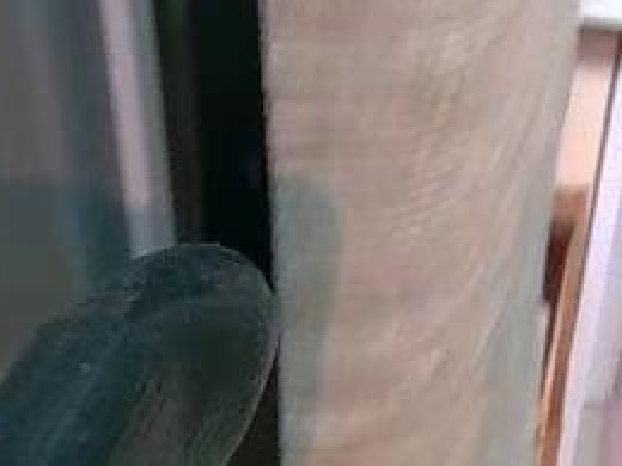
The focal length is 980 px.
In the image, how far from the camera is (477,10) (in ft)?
0.348

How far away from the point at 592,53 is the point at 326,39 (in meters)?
0.577

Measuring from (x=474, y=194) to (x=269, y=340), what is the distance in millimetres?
30

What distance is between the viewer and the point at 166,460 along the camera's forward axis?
0.258 feet

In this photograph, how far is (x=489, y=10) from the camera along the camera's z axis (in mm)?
107

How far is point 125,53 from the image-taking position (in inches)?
4.13

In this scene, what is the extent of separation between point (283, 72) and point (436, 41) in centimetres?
1.7

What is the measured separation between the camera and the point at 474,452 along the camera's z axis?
0.486ft

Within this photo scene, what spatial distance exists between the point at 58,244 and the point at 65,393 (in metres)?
0.048

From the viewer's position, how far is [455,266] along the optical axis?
0.123 metres

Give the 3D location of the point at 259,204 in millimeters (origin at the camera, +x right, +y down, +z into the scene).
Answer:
(-5, -3, 112)

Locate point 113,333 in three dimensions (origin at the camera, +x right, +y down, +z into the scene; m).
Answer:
(-0.015, 0.008, 0.077)

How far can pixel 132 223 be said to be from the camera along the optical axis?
11.3 centimetres

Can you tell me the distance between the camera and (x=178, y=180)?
111 mm

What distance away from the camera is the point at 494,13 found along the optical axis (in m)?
0.108

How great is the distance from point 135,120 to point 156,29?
0.011m

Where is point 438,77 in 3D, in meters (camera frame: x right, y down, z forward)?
(0.014, -0.017, 0.108)

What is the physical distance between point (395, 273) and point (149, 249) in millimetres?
29
